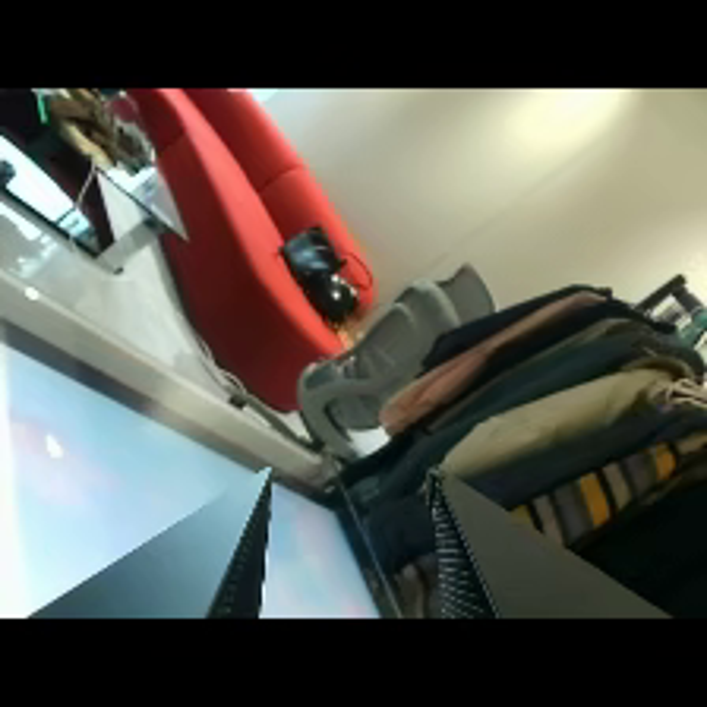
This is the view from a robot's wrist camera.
pixel (677, 115) z-depth:
2.70 m
pixel (42, 538) depth from viewpoint:
0.56 m
pixel (389, 112) vs pixel (613, 175) depth delta:
0.63 m
point-to-point distance pixel (677, 115)–pixel (613, 175):
0.30 m
